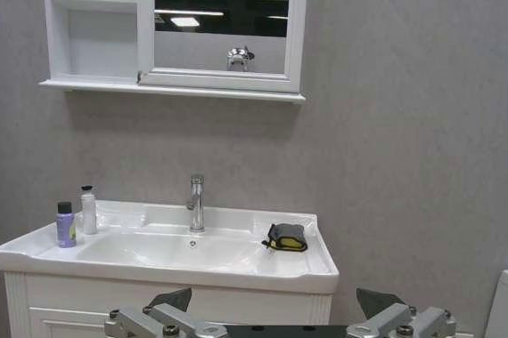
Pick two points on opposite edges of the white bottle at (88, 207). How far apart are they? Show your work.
Actual size ≈ 14.4 cm
Edge pixels: (87, 186), (90, 234)
Apparent size = √((90 - 87)² + (234 - 186)²) = 48 px
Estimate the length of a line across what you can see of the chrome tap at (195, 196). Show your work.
Actual size ≈ 18.9 cm
Edge pixels: (195, 174), (195, 231)
Apparent size = 231 - 174 = 57 px
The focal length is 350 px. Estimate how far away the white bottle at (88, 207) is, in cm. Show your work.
Distance from the camera = focal length × actual size / apparent size = 350 × 14.4 / 48 = 105.0 cm
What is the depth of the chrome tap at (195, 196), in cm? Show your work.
Distance from the camera = focal length × actual size / apparent size = 350 × 18.9 / 57 = 116.1 cm
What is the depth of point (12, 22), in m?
1.06
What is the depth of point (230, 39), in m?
1.00
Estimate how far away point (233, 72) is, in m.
0.99
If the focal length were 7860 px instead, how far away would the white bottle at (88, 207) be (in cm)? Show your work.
Distance from the camera = focal length × actual size / apparent size = 7860 × 14.4 / 48 = 2358.0 cm
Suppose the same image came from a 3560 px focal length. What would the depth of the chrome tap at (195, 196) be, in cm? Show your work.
Distance from the camera = focal length × actual size / apparent size = 3560 × 18.9 / 57 = 1180.4 cm
